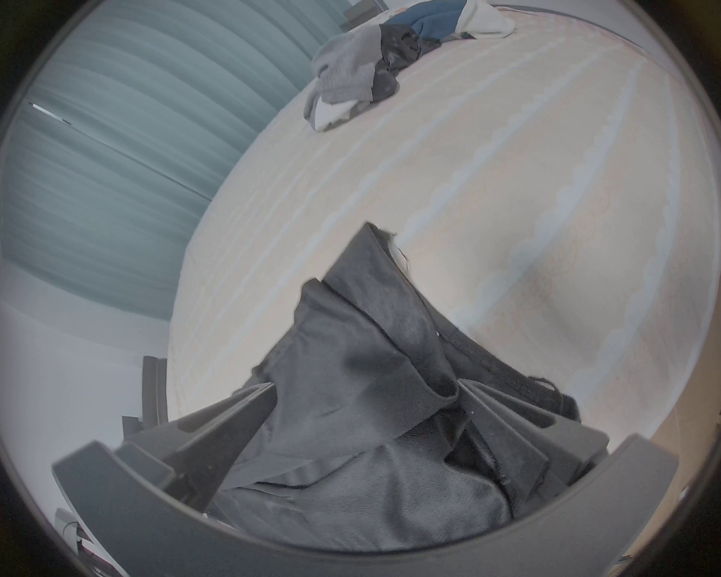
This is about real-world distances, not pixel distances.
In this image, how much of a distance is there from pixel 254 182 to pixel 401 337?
0.545 metres

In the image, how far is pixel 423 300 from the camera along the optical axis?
0.413 feet

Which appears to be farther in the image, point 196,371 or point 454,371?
point 196,371

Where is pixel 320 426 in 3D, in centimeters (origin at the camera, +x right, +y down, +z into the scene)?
(-2.9, 9.8, 12.1)

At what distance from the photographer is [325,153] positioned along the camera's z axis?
0.259 m

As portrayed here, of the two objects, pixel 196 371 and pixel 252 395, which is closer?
pixel 252 395

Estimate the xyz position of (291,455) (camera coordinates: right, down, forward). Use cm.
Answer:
(-5.7, 13.7, 12.5)

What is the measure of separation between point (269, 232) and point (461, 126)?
0.285m

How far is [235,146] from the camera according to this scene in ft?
3.239

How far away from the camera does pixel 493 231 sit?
11.0 centimetres

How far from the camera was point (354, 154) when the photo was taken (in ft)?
0.712

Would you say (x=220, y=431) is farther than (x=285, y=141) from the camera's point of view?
No

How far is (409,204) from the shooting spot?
15.3cm

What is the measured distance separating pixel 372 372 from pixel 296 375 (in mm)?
76

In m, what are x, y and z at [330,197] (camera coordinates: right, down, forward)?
(-0.035, -0.106, 0.214)

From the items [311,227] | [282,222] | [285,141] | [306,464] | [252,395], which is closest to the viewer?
[252,395]

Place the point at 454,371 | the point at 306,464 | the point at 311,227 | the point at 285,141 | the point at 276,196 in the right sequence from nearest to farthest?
the point at 454,371 < the point at 306,464 < the point at 311,227 < the point at 276,196 < the point at 285,141

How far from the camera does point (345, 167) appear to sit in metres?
0.218

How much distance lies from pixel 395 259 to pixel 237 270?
0.297 m

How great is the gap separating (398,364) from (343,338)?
0.045 meters

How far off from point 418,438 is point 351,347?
0.071 metres

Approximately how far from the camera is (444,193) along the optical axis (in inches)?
5.40

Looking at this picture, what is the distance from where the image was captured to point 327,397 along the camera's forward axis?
5.11 inches
